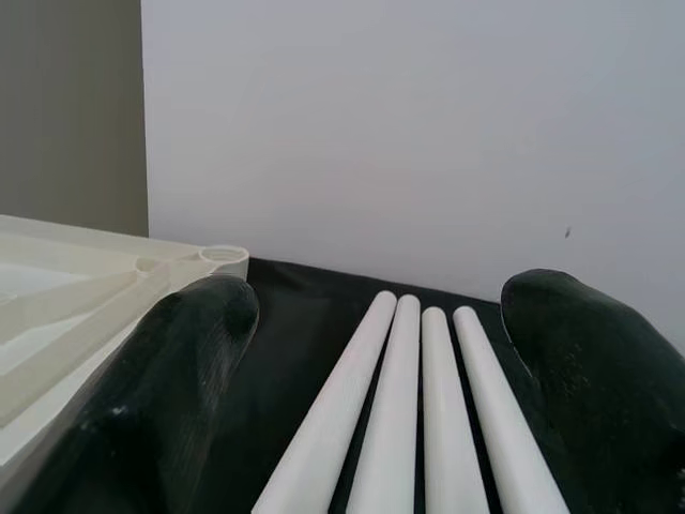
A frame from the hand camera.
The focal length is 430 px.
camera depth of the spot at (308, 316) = 44.5 cm
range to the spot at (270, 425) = 27.8 cm
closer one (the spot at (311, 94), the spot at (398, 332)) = the spot at (398, 332)
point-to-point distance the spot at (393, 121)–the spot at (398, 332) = 25.9 cm
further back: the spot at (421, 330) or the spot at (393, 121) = the spot at (393, 121)
